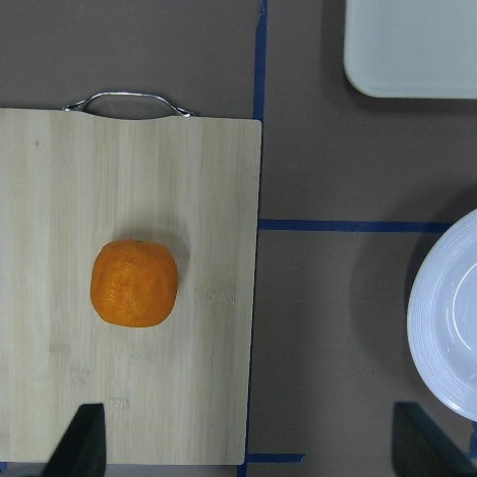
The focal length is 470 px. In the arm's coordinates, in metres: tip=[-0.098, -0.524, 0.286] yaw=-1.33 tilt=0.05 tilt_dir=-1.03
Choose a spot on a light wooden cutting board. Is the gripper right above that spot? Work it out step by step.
Light wooden cutting board: pixel (79, 182)
Going straight down, the gripper lands at: (210, 277)
Offset right in the image ~ -0.117 m
Offset up in the image ~ 0.090 m
Image right, in the arm's axes = (cos(yaw), sin(yaw)) = (cos(-1.33), sin(-1.33)) = (0.238, -0.971)
Image up, in the arm's axes = (-sin(yaw), cos(yaw)) = (0.971, 0.238)
Move = offset right * image right + offset up * image up = -0.117 * (0.238, -0.971) + 0.090 * (0.971, 0.238) = (0.060, 0.135) m
Target = tip + move = (-0.098, -0.524) + (0.060, 0.135) = (-0.038, -0.389) m
Length of the move = sqrt(0.060**2 + 0.135**2) = 0.148 m
Lined up (within 0.02 m)? 0.148 >= 0.02, so no
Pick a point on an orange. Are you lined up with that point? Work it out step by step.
Orange: pixel (134, 284)
Going straight down, the gripper lands at: (210, 277)
Offset right in the image ~ -0.062 m
Offset up in the image ~ 0.007 m
Image right, in the arm's axes = (cos(yaw), sin(yaw)) = (cos(-1.33), sin(-1.33)) = (0.238, -0.971)
Image up, in the arm's axes = (-sin(yaw), cos(yaw)) = (0.971, 0.238)
Move = offset right * image right + offset up * image up = -0.062 * (0.238, -0.971) + 0.007 * (0.971, 0.238) = (-0.008, 0.062) m
Target = tip + move = (-0.098, -0.524) + (-0.008, 0.062) = (-0.106, -0.462) m
Length of the move = sqrt((-0.008)**2 + 0.062**2) = 0.063 m
Lined up (within 0.02 m)? 0.063 >= 0.02, so no
